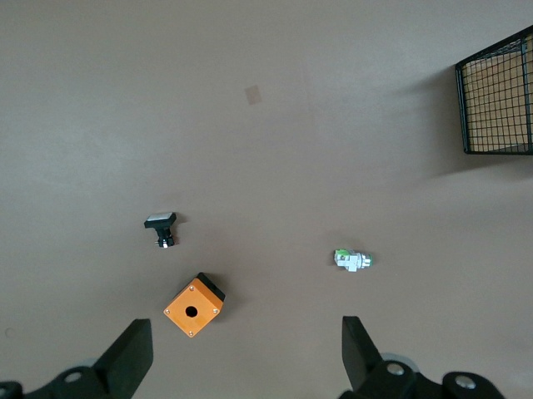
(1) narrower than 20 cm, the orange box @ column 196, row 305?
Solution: Yes
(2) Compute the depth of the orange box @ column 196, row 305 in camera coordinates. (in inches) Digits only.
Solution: 22.3
